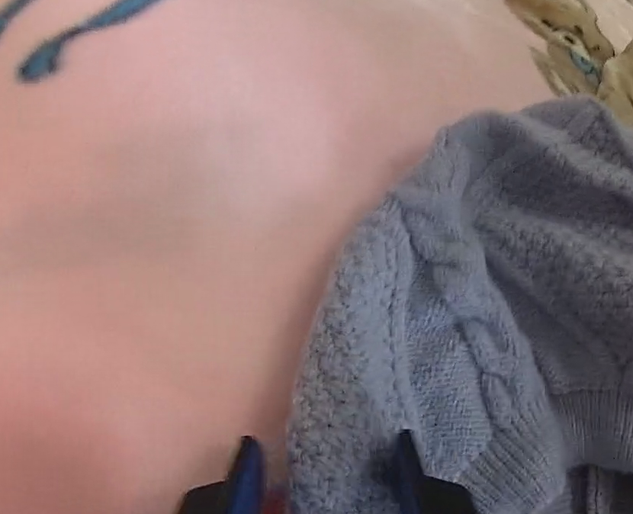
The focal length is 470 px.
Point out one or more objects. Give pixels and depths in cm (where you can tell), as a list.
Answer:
- lavender cable-knit sweater (553, 313)
- pink printed blanket (109, 251): 14.3 cm

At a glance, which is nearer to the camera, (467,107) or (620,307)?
(620,307)

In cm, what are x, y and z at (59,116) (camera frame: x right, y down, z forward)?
(-10.1, -6.0, 16.1)

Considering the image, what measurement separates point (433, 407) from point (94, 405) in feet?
0.335

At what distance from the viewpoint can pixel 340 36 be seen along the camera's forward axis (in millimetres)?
224

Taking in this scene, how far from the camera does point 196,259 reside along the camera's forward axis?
0.491 feet

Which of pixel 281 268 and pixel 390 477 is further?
pixel 281 268

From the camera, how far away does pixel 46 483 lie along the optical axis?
0.107m

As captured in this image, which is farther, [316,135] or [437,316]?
[316,135]

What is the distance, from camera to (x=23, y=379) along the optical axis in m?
0.118

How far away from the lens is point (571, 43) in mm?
325

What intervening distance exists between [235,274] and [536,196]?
4.76 inches

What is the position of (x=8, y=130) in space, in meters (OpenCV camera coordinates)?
(-0.122, -0.056, 0.153)

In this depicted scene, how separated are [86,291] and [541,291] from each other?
0.512 ft

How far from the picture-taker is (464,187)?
0.557 ft

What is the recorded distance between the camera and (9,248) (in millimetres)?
134

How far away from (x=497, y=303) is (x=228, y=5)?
0.630 feet

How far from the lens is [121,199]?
0.152 m
